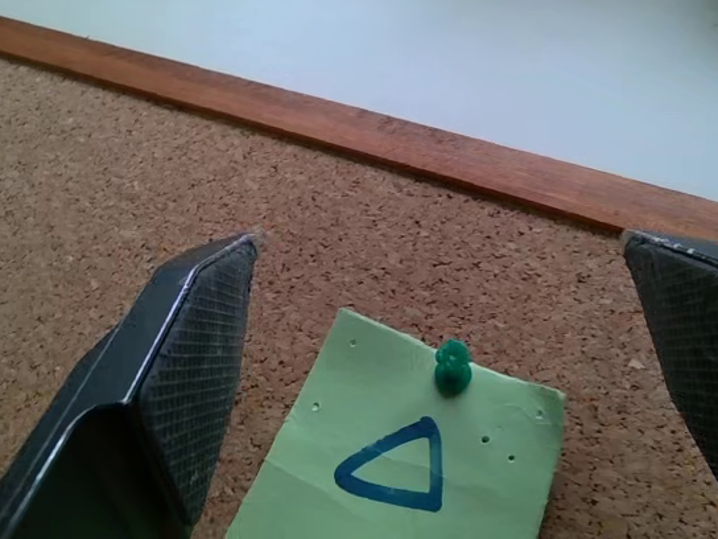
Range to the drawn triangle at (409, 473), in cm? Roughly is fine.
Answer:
10 centimetres
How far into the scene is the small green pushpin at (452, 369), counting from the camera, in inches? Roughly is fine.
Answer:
4 inches
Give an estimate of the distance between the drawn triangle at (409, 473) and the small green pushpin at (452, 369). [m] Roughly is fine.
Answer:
0.02 metres
